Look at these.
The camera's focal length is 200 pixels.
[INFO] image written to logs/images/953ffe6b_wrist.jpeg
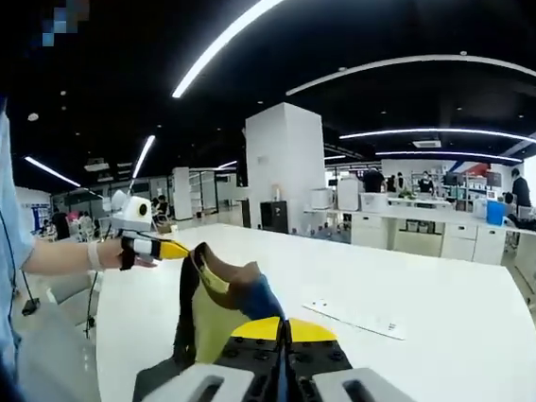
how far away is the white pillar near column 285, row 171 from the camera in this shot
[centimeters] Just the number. 298
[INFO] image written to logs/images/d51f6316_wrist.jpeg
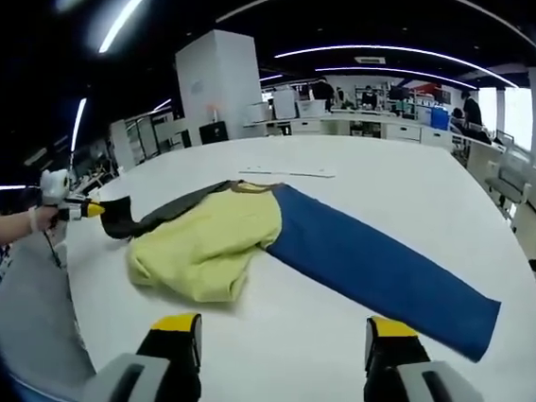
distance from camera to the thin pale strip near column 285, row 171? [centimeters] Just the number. 55
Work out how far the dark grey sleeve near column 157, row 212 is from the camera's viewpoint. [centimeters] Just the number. 43
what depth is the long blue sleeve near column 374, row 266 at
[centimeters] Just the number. 20
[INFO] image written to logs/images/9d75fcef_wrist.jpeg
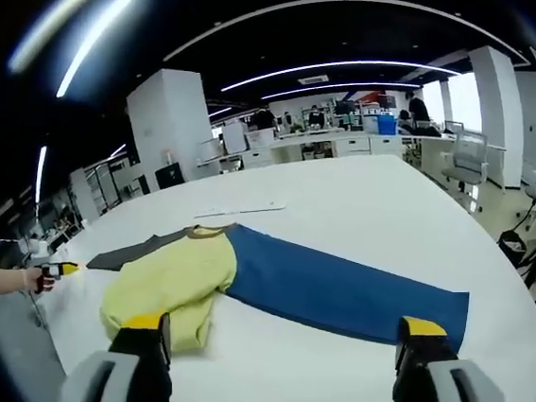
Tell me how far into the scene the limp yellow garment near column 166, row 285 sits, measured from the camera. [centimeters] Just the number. 27
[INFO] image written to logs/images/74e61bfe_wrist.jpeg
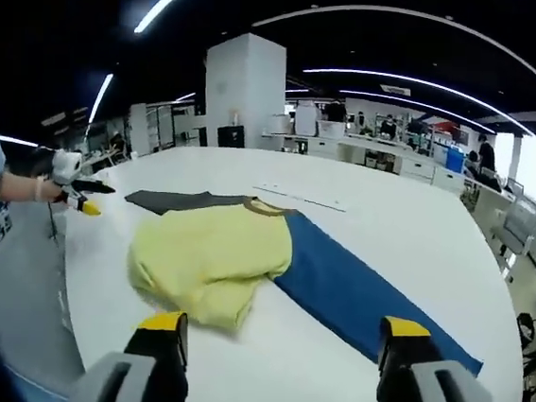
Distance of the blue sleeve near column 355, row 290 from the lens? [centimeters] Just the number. 23
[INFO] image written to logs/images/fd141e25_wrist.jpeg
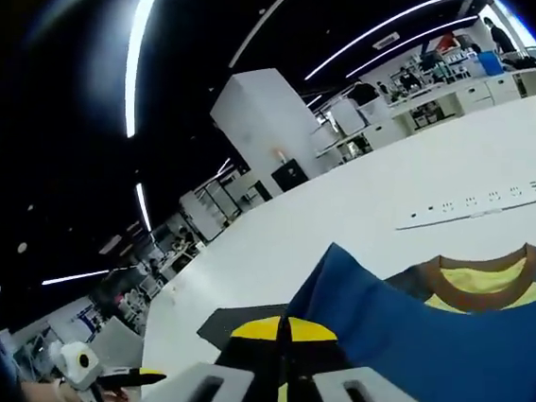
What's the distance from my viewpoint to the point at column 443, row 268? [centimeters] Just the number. 14
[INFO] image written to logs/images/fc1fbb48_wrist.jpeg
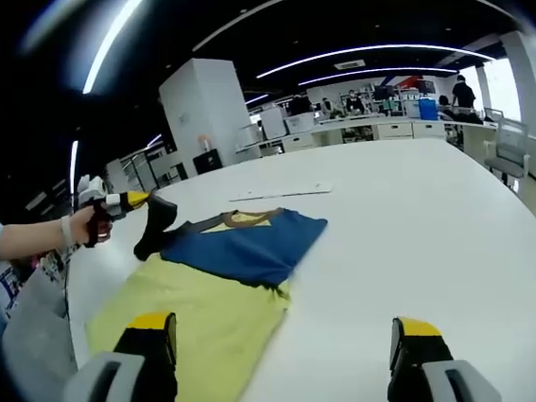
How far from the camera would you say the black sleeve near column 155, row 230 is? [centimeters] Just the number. 39
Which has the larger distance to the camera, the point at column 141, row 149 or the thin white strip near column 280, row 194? point at column 141, row 149
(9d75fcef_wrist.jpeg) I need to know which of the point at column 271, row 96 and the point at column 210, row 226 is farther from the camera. point at column 271, row 96
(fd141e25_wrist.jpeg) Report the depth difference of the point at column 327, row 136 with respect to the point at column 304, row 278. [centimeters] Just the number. 197
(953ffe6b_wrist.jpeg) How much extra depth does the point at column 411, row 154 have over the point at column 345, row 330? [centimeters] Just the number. 461
